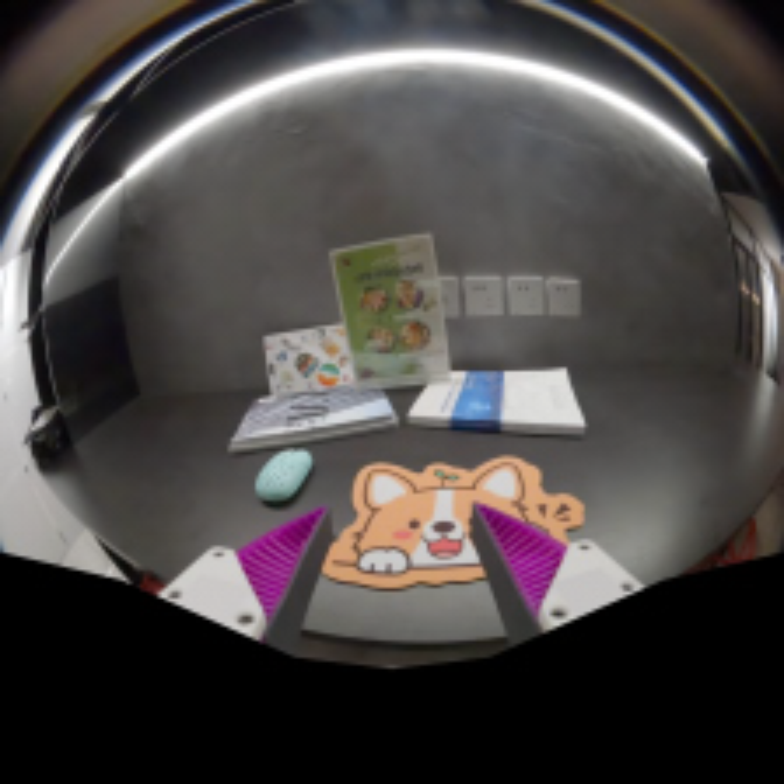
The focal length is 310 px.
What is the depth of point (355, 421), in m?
0.51
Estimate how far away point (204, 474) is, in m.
0.42
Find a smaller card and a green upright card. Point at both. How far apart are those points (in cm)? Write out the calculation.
Smaller card: pixel (309, 358), depth ≈ 70.4 cm
Green upright card: pixel (390, 313), depth ≈ 61.6 cm
Offset in the image plane ≈ 20.8 cm
Depth offset = 70.4 - 61.6 = 8.8 cm
Distance = √(offset in the image plane² + depth offset²) = √(20.8² + 8.8²) = 22.6 cm
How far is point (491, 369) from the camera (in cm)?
71.2
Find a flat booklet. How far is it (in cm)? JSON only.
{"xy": [309, 421], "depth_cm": 53.8}
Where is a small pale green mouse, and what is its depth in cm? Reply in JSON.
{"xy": [285, 474], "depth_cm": 36.8}
